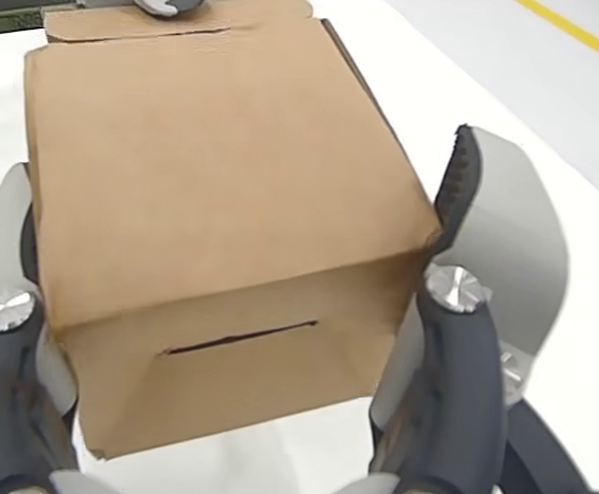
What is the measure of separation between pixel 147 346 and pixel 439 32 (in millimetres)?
2388

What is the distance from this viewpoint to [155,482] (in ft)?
0.846

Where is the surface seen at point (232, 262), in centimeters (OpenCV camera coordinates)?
(-1.3, 0.3, 9.8)

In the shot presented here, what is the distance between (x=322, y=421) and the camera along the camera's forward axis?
0.284 metres

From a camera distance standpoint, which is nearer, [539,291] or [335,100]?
[539,291]

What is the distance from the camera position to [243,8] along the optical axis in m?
0.150

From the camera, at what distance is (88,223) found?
97mm

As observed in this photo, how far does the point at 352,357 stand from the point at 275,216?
0.123 ft

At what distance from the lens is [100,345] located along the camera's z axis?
9.4 centimetres

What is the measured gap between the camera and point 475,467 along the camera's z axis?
69mm

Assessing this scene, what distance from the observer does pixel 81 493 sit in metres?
0.067

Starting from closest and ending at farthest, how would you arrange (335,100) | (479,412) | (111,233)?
1. (479,412)
2. (111,233)
3. (335,100)

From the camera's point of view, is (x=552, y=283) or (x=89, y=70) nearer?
(x=552, y=283)

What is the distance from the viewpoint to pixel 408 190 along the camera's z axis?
0.356 feet

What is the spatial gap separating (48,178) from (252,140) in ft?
0.133

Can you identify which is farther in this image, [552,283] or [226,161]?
[226,161]

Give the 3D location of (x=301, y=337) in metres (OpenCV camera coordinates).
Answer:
(0.000, 0.017, 0.111)

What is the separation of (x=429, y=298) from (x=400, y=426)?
1.8 cm

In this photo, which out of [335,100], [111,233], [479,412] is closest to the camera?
[479,412]

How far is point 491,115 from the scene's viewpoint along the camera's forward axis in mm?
471

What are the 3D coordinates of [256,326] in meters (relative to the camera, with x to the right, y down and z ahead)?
(-0.009, 0.014, 0.103)
